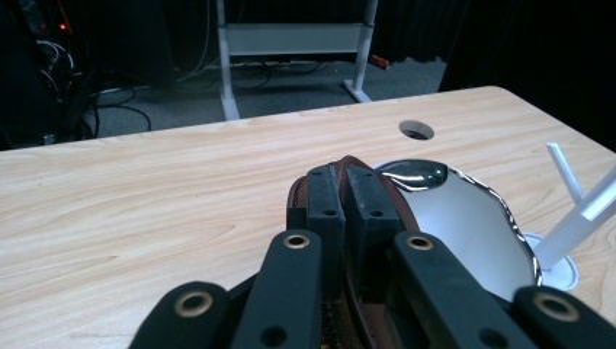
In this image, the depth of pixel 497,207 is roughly 7.9in.
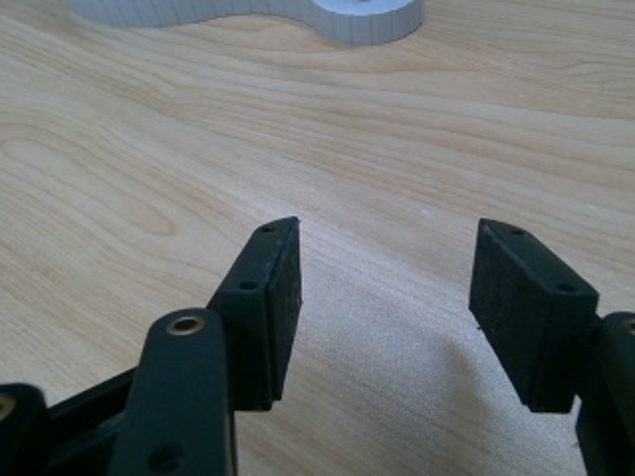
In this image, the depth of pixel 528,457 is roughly 3.8in.
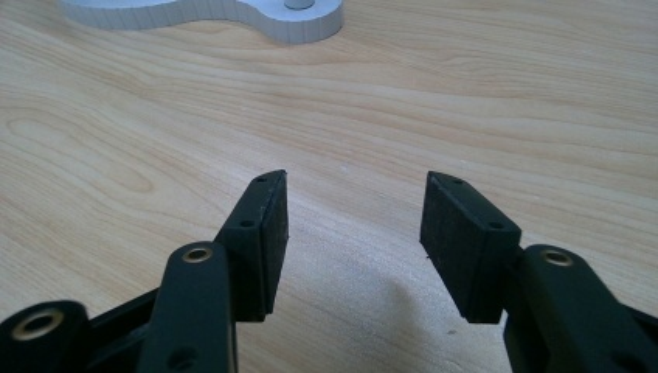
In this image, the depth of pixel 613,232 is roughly 5.2in.
